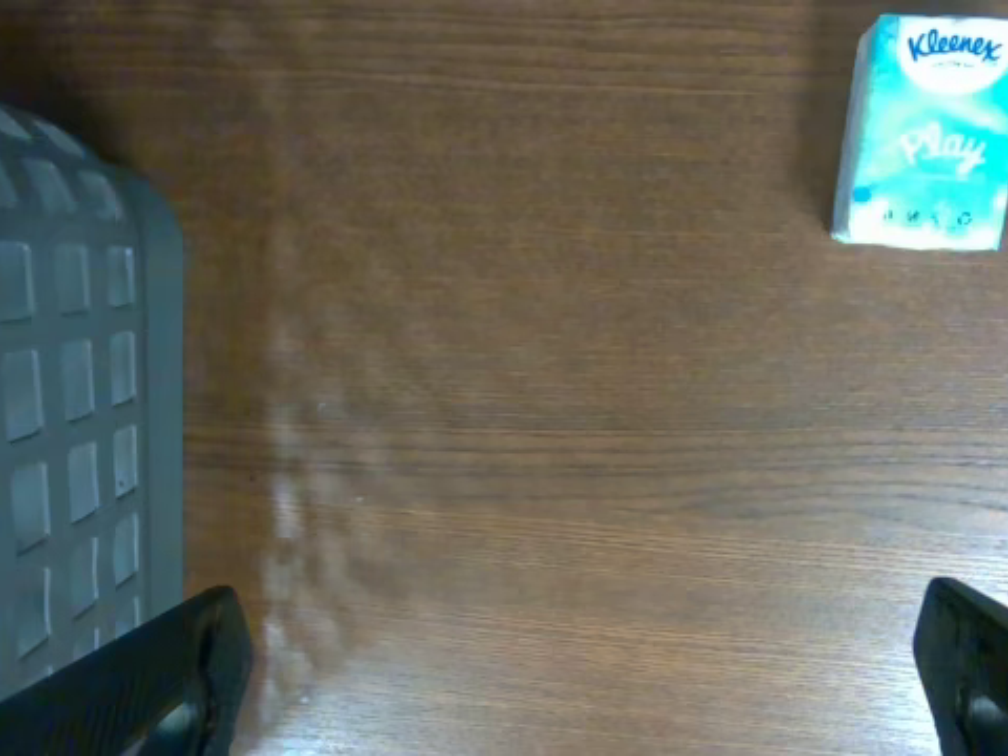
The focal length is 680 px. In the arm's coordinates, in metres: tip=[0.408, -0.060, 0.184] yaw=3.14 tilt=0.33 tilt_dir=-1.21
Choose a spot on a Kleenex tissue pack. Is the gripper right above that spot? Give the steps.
Kleenex tissue pack: at (943, 74)
Spot straight below the gripper: (641, 392)
Gap right in the image ≈ 0.100 m
Gap up in the image ≈ 0.116 m
Image right, in the arm's axes = (cos(yaw), sin(yaw)) = (cos(3.14), sin(3.14)) = (-1.000, 0.002)
Image up, in the arm's axes = (-sin(yaw), cos(yaw)) = (-0.002, -1.000)
Move = gap right * image right + gap up * image up = 0.100 * (-1.000, 0.002) + 0.116 * (-0.002, -1.000) = (-0.100, -0.116) m
Target = tip + move = (0.408, -0.060) + (-0.100, -0.116) = (0.308, -0.176) m
Length of the move = sqrt((-0.100)^2 + (-0.116)^2) = 0.153 m
Lined up (within 0.02 m)? 0.153 >= 0.02, so no
